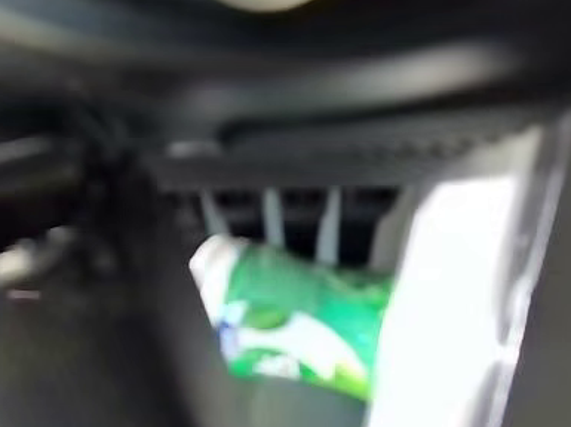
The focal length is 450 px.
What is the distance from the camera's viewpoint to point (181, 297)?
0.212ft

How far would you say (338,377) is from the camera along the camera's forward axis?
0.353ft

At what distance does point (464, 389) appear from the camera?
0.106 meters

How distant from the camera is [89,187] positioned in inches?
2.17

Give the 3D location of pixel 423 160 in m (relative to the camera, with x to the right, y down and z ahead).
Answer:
(0.023, -0.009, 0.076)

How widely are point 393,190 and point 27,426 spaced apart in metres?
0.083

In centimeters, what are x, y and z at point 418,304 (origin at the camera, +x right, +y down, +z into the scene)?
(3.3, 2.2, 10.6)

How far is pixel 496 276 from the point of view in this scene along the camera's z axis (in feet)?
0.348

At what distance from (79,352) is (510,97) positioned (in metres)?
0.061

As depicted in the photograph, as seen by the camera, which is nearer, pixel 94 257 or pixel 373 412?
pixel 94 257

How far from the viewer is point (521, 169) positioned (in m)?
0.103

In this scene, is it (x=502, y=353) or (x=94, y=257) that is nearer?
(x=94, y=257)

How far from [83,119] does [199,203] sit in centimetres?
5.0

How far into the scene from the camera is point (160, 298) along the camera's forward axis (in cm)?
6.1

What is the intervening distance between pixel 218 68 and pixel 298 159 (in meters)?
0.020

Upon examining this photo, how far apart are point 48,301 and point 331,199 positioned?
0.220 ft

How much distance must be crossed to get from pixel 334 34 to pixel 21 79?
1.39 inches

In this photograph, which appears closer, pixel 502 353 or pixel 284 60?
pixel 284 60

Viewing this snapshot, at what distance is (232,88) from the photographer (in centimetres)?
5.4

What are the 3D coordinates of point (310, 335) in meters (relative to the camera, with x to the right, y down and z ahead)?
(0.006, 0.031, 0.109)

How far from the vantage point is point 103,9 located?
51mm
